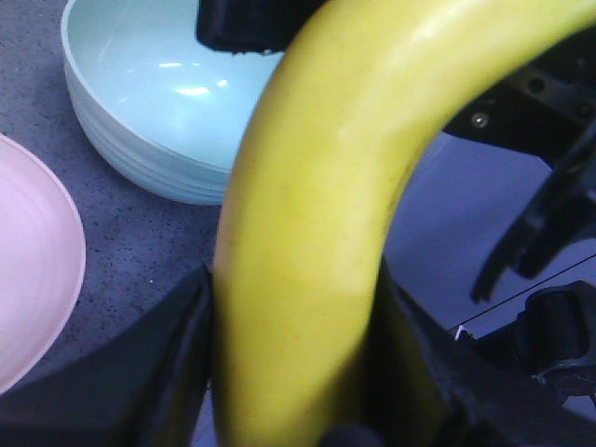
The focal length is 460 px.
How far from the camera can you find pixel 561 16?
3.60 inches

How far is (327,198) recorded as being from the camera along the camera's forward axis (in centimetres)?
9.1

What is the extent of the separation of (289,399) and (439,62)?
7.5cm

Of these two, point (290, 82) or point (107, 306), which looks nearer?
point (290, 82)

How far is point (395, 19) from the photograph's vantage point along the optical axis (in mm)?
88

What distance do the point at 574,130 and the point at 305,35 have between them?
4.09 inches

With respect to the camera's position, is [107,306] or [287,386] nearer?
[287,386]

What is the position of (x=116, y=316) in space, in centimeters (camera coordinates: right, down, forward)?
(-11.6, 7.2, 29.4)

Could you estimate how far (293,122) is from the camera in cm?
9.1

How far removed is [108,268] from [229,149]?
0.502 feet

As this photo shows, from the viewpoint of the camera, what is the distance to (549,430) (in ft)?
0.20

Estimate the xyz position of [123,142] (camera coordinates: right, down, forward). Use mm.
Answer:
(-105, -36, 274)

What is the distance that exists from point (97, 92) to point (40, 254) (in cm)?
13.3

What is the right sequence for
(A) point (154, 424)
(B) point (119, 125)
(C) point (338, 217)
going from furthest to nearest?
(B) point (119, 125) → (C) point (338, 217) → (A) point (154, 424)

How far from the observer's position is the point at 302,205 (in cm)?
9.0

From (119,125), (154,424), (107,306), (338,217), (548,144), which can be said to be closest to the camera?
(154,424)

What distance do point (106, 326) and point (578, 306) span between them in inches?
17.34

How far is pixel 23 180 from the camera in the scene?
0.972ft

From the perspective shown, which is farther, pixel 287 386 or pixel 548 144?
pixel 548 144

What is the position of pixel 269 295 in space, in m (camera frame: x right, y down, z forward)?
(-0.006, 0.019, 0.093)

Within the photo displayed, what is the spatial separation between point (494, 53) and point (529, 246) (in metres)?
0.04

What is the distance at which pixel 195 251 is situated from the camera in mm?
348

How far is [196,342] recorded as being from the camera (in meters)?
0.09
